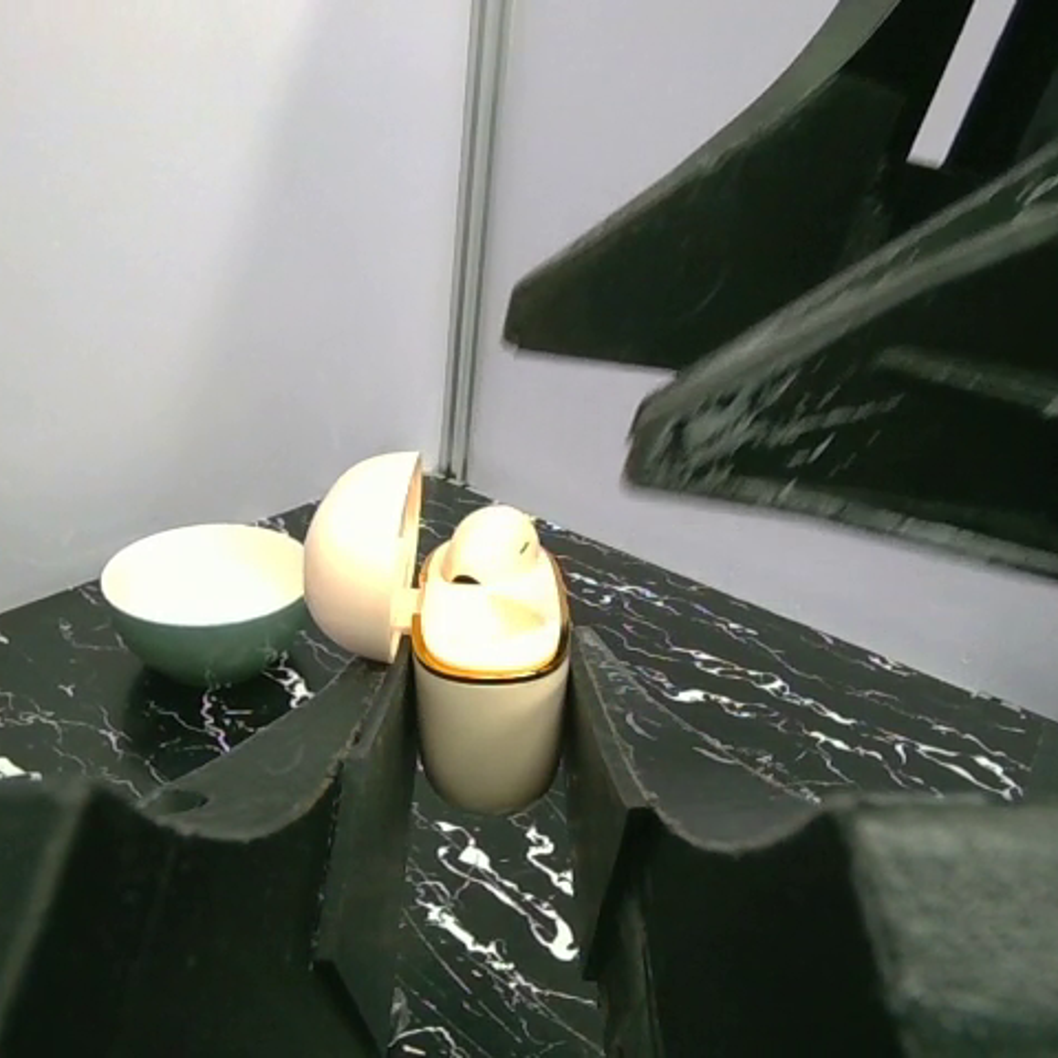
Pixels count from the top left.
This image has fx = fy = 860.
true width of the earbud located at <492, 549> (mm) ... 14
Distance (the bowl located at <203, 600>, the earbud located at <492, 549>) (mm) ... 602
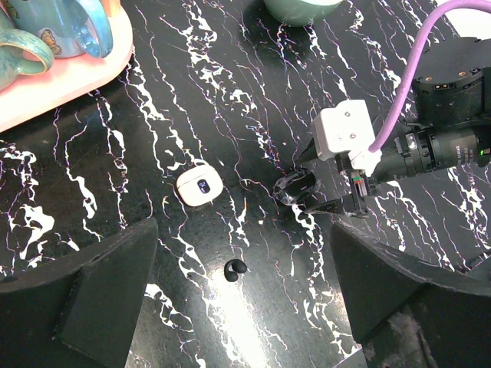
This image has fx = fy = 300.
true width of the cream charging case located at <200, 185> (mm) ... 53
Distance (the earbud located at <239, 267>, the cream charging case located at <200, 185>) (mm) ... 109
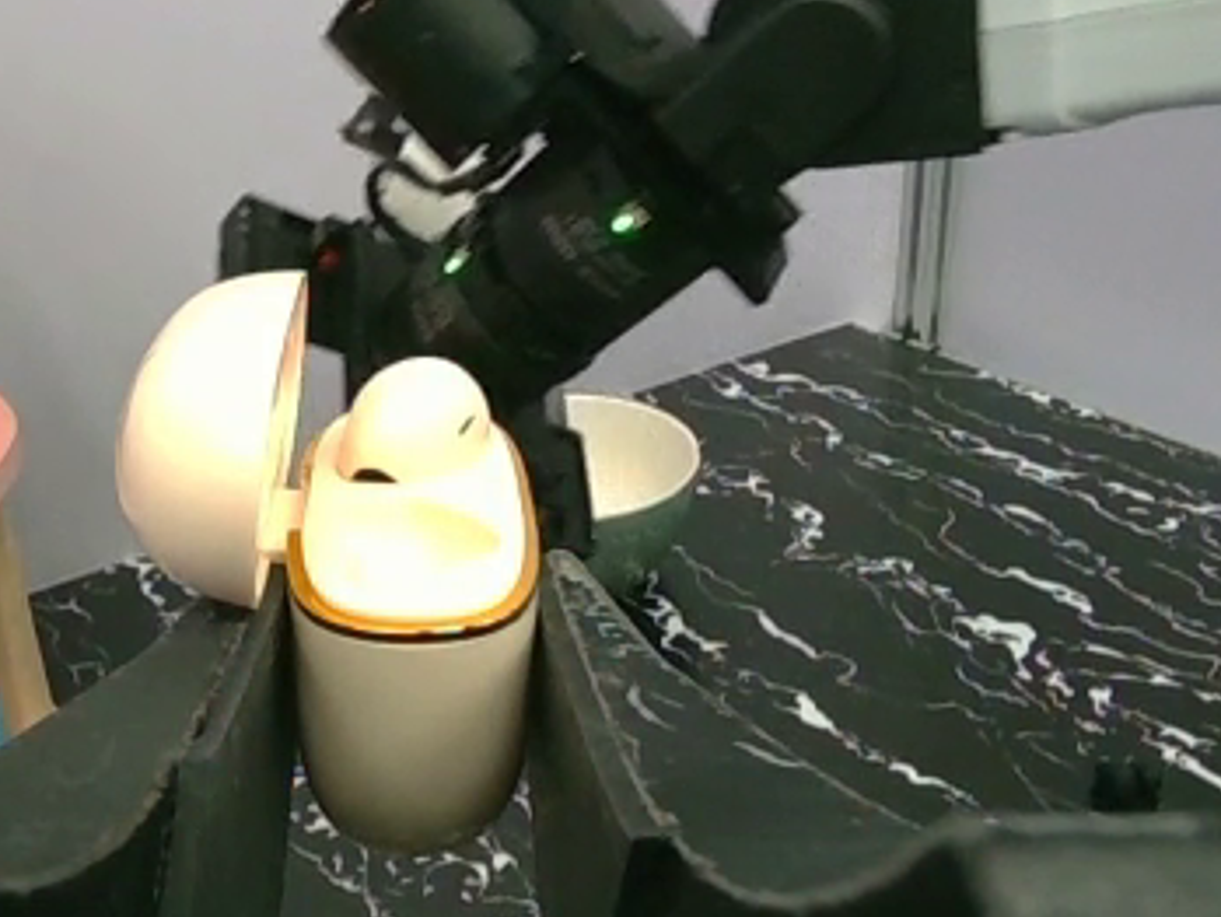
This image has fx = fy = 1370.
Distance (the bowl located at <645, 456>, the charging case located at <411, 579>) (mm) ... 673
